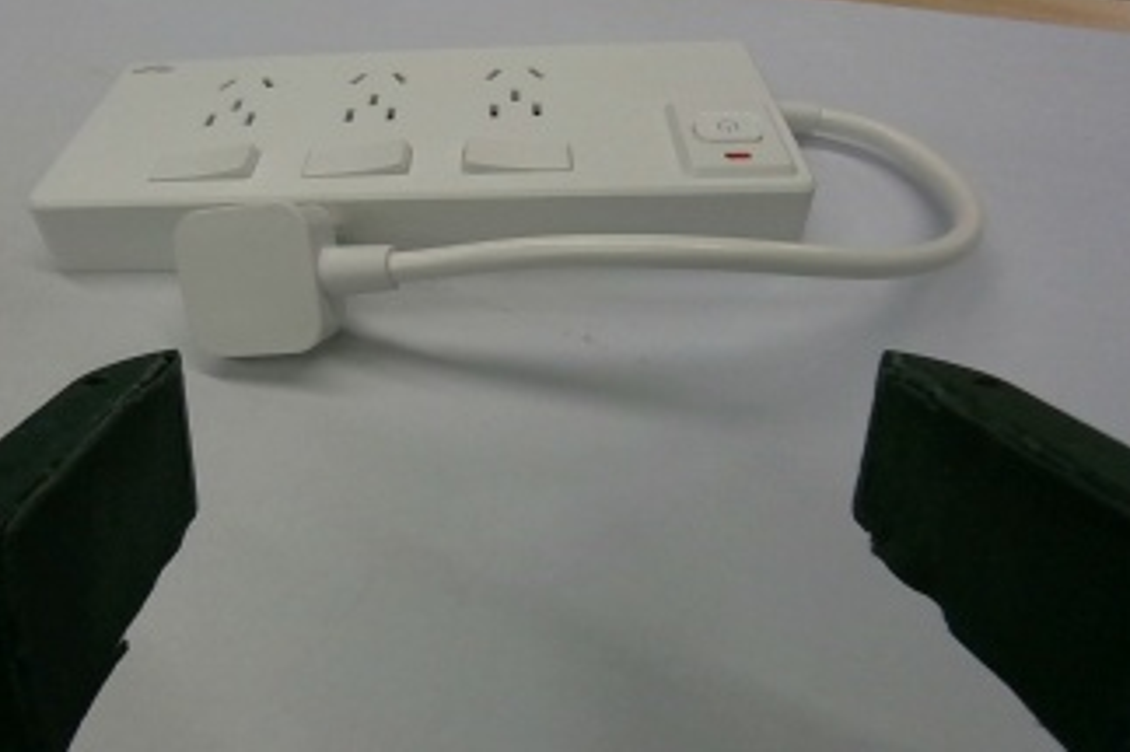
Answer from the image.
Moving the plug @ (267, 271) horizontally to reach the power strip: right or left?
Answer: right
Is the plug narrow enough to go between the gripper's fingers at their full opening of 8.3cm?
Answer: yes
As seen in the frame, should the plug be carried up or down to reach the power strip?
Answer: up
